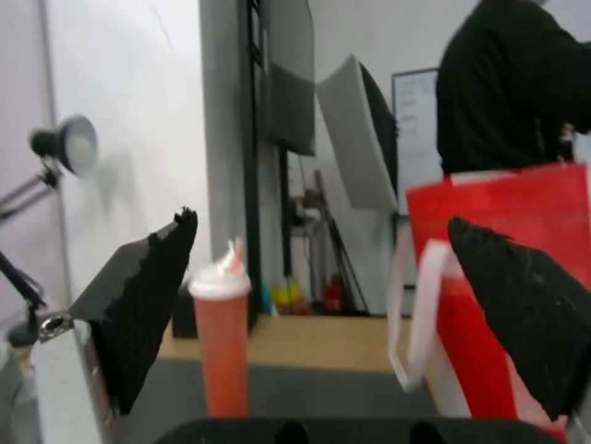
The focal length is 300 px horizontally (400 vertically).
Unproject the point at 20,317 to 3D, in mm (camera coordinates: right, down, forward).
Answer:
(-941, 245, 1007)

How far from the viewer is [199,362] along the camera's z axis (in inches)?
26.30

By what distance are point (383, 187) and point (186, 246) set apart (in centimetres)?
165.6

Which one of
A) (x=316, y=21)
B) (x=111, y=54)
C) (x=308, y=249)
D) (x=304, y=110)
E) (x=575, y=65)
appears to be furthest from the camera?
(x=316, y=21)

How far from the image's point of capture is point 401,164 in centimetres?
245.8

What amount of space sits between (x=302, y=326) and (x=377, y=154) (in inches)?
41.20

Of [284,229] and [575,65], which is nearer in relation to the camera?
[575,65]

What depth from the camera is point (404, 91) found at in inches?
93.25

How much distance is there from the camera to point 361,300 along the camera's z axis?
2821mm

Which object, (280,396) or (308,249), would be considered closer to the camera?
(280,396)

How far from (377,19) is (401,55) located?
32.0 cm

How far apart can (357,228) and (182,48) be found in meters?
2.218

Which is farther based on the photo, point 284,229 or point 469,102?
point 284,229

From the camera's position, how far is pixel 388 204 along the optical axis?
1711mm

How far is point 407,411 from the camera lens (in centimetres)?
49.8

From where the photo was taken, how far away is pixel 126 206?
0.950 metres

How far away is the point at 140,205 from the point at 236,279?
65.0cm

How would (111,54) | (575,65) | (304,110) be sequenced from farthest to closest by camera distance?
(304,110), (111,54), (575,65)

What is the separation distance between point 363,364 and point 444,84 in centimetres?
77.6

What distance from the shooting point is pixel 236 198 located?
3.530 ft

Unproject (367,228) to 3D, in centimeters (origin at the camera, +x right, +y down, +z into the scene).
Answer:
(67.2, 4.5, 283.0)

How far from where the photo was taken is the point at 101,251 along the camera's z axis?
3.216ft

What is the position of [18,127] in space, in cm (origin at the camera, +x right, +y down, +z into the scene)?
(-91.4, -23.4, 97.0)
